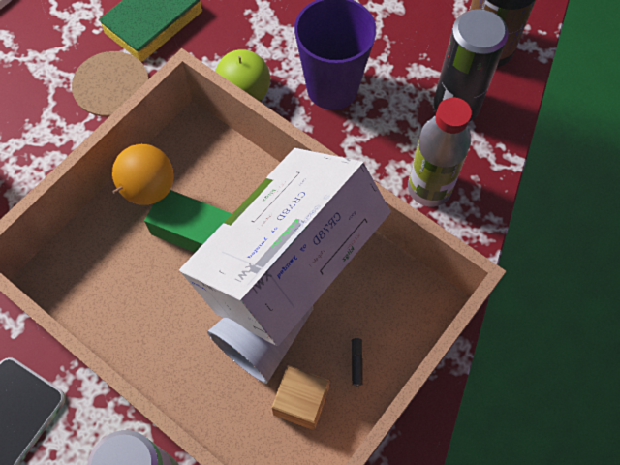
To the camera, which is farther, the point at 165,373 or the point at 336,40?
the point at 336,40

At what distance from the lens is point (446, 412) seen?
0.707 meters

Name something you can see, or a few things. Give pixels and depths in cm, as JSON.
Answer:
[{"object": "battery", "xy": [356, 362], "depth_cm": 71.2}, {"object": "cup", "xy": [334, 41], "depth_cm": 82.4}]

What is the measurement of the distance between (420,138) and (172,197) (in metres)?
0.253

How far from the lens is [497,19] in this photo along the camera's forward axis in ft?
2.379

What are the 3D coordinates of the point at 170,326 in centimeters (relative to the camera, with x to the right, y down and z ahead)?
(-13.8, 9.3, 73.6)

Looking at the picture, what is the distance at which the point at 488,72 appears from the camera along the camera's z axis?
0.747m

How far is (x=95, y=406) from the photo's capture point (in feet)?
2.323

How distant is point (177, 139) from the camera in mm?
822

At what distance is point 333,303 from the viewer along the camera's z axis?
746mm

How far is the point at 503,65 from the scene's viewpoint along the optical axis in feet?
2.841

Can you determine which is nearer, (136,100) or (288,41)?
(136,100)

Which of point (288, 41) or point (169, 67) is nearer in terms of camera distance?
point (169, 67)

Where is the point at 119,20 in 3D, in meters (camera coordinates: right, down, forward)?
(-0.219, -0.243, 0.860)

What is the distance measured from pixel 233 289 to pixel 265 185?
5.05 inches

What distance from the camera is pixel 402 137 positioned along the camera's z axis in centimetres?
82.7

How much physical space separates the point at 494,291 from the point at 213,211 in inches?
42.40

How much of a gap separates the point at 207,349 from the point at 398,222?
22.3 centimetres
